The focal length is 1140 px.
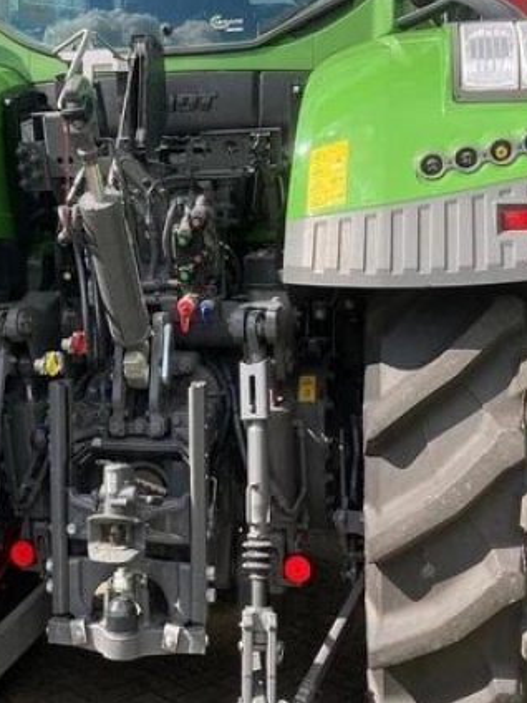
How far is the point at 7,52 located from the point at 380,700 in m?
2.23

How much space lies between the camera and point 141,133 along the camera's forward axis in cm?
301

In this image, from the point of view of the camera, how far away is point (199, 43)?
3.40 m

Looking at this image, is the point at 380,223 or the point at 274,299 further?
the point at 274,299

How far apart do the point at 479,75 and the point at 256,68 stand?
978 millimetres

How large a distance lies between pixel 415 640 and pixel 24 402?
121 centimetres

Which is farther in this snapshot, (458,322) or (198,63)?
(198,63)

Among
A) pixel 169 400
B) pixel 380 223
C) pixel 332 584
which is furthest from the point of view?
pixel 332 584

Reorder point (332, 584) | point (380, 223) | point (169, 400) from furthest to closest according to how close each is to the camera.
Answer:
point (332, 584) > point (169, 400) > point (380, 223)

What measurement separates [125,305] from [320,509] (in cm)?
79

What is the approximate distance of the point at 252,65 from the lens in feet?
11.0

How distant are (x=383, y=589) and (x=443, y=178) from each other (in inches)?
35.6

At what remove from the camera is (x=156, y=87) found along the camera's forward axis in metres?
3.07

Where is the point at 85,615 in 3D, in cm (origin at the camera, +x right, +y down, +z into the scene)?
(-45, 67, 290)

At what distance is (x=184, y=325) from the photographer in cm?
285

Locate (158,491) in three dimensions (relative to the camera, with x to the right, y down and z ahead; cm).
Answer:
(-27, 35, 290)

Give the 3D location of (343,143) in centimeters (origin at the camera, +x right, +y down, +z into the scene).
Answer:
(18, -47, 257)

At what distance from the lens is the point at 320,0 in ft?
11.1

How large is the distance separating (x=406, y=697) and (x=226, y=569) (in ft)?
2.10

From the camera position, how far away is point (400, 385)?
8.31 ft

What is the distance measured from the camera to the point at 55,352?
292 cm

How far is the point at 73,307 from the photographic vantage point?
10.4ft
